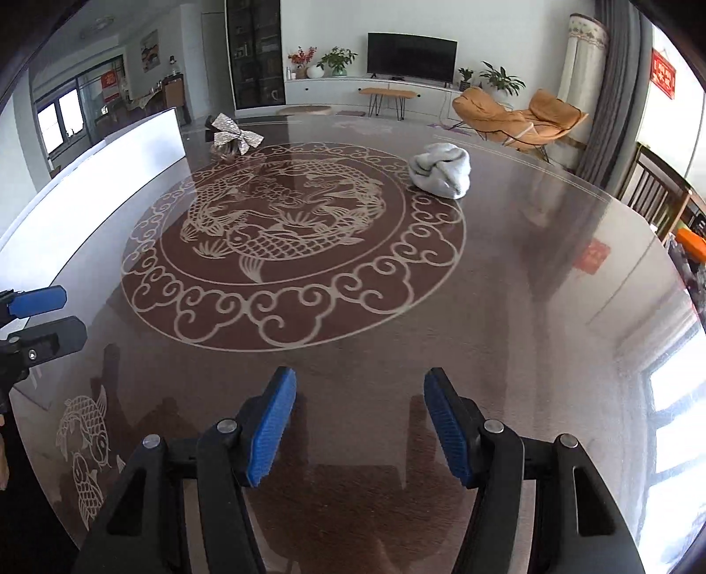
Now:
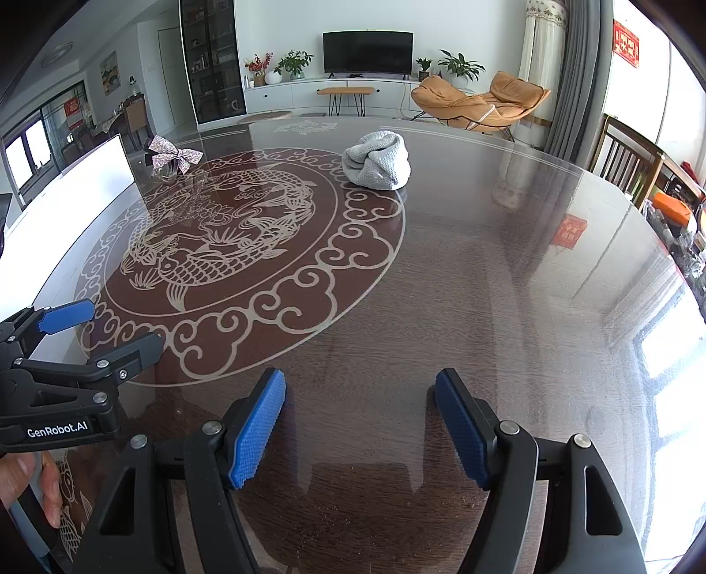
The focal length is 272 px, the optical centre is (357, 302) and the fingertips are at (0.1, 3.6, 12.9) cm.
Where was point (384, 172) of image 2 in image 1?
[449, 182]
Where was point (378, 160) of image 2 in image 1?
[446, 170]
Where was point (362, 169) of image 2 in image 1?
[428, 176]
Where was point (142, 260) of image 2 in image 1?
[206, 230]
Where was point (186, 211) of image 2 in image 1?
[252, 190]
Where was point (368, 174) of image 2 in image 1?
[434, 182]
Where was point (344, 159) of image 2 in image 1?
[411, 164]
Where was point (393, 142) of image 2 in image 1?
[460, 156]
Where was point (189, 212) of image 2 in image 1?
[255, 192]
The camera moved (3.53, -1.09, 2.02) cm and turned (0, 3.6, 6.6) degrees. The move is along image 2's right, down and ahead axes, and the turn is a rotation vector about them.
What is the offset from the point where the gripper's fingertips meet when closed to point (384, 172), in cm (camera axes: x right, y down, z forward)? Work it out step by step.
In image 1: (449, 182)
Lens distortion: too large to triangulate
Depth by eye ≈ 20.5 cm
Right of the camera ≈ 2.2 cm
Down from the camera ≈ -10.7 cm
Offset = (right, down, depth) − fingertips = (2.2, -10.7, 20.5) − (0.1, 3.6, 12.9) = (2.1, -14.3, 7.6) cm
Is that point where the fingertips would close? no
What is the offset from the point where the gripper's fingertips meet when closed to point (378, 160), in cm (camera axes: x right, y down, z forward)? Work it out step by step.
In image 1: (446, 170)
Lens distortion: too large to triangulate
Depth by eye ≈ 20.1 cm
Right of the camera ≈ 1.7 cm
Down from the camera ≈ -11.6 cm
Offset = (right, down, depth) − fingertips = (1.7, -11.6, 20.1) − (0.1, 3.6, 12.9) = (1.6, -15.2, 7.2) cm
Is that point where the fingertips would close? no
